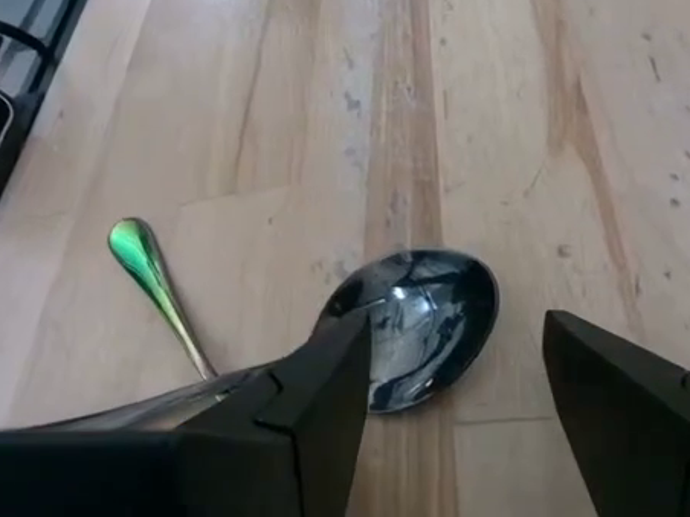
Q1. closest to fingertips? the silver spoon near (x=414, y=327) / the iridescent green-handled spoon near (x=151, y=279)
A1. The silver spoon

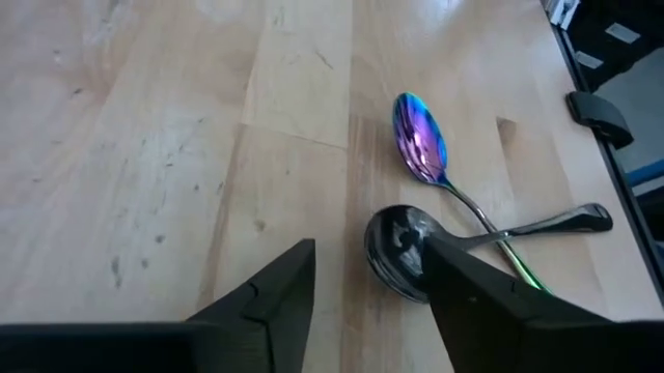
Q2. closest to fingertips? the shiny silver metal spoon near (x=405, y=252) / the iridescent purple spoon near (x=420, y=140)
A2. The shiny silver metal spoon

